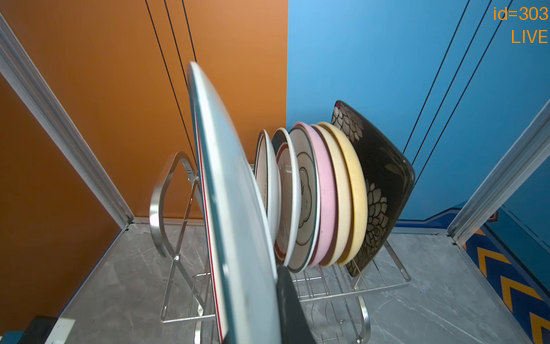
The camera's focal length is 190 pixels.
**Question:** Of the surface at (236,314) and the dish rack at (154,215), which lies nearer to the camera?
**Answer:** the surface at (236,314)

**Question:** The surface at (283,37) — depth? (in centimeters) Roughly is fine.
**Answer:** 39cm

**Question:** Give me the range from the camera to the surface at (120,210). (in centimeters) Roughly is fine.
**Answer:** 73cm

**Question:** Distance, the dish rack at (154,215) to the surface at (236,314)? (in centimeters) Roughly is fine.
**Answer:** 22cm

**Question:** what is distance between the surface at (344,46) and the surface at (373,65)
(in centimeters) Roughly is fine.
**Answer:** 7cm

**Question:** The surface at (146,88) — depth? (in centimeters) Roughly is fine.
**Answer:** 47cm

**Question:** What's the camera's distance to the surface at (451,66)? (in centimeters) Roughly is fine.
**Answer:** 40cm

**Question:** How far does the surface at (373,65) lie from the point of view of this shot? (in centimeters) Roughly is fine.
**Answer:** 41cm

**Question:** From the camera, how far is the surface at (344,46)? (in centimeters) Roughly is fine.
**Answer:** 40cm

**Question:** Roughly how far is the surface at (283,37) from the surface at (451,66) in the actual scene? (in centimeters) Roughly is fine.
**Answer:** 35cm

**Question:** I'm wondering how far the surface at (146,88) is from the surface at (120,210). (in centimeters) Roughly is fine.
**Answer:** 49cm

